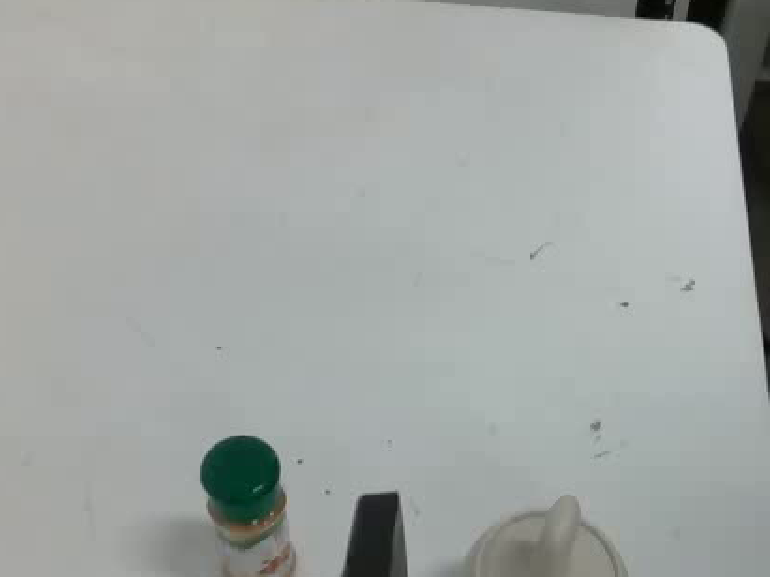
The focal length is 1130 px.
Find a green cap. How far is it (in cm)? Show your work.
Position in the image: (238, 471)
Edges: (240, 437), (240, 521)
Size in the image = 521 - 437 = 84 px
True size ≈ 3.9 cm
Distance = focal length * true size / size in the image = 1130 * 3.9 / 84 = 52.5 cm
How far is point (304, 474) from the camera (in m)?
0.641
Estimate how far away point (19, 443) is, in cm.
64.3
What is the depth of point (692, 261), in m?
0.757
